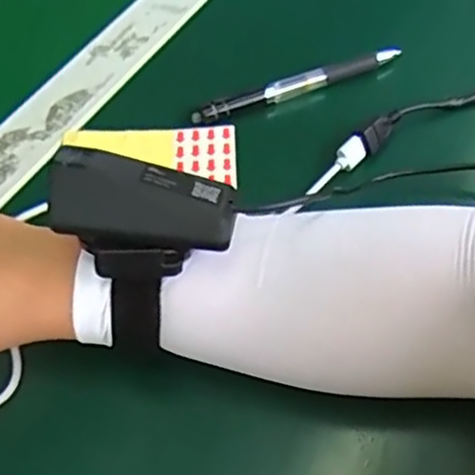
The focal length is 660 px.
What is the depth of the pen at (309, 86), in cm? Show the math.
Edge pixels: (191, 121), (401, 50)
Actual size across the view ≈ 13.9 cm
Size in pixels = √((401 - 191)² + (121 - 50)²) = 222 px
Depth = focal length × actual size / size in pixels = 660 × 13.9 / 222 = 41.3 cm
